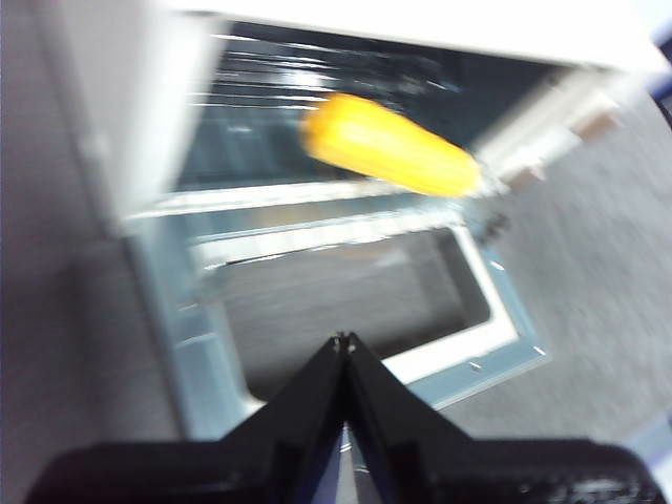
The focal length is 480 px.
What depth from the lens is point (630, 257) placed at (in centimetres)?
59.7

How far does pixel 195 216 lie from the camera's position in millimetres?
300

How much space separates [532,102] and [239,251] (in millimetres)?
234

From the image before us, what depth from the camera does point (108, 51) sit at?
21.5 cm

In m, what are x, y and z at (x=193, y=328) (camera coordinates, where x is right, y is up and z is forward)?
(-0.083, -0.042, 0.264)

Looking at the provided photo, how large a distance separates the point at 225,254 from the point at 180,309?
47 mm

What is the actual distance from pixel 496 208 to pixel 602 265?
16.0cm

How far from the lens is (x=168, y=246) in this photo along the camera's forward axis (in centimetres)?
28.0

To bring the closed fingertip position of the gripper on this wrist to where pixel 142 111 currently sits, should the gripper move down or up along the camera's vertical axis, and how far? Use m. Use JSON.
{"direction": "up", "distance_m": 0.086}

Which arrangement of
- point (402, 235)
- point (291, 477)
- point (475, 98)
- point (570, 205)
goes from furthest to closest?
point (570, 205)
point (402, 235)
point (475, 98)
point (291, 477)

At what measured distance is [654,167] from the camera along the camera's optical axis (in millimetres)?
739

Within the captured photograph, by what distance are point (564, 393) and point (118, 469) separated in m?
0.464

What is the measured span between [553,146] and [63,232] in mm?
370

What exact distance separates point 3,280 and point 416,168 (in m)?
0.253

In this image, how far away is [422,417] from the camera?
0.280ft

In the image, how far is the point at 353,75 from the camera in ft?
1.443

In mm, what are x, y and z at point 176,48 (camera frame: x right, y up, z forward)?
(-58, 71, 166)

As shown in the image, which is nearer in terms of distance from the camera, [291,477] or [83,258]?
[291,477]

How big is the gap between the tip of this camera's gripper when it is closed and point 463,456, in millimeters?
70

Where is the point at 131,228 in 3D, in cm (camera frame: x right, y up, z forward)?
(-12.4, 1.4, 28.0)

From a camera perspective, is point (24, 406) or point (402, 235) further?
point (402, 235)

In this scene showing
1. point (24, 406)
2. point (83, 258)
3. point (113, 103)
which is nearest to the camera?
point (113, 103)

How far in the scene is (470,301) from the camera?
16.54 inches

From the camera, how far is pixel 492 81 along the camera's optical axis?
0.376 m

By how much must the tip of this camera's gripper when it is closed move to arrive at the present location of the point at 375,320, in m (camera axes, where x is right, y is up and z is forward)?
(0.024, -0.024, 0.252)

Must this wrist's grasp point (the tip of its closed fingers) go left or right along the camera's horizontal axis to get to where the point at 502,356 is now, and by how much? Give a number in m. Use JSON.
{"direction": "right", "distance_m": 0.120}
